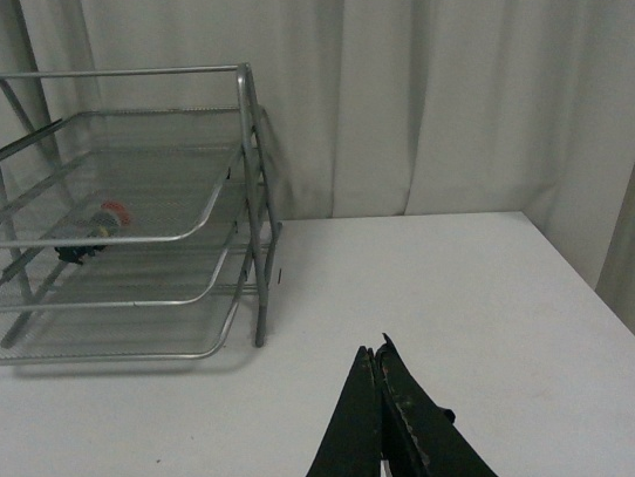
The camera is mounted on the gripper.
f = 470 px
Between the surface at (591, 258) and the surface at (335, 468), the greater distance from the camera belongs to the surface at (591, 258).
Straight-line distance, the surface at (541, 314) to the surface at (626, 147): 27.1 cm.
Comparing how far the surface at (517, 386) and the surface at (626, 147) are from the camera, the nearer is the surface at (517, 386).
The camera is separated from the surface at (541, 314) by 52.4 cm.
The camera is separated from the surface at (280, 12) by 57.3 cm.
Seen from the camera, the surface at (292, 24) lies at a depth of 58.2 cm.
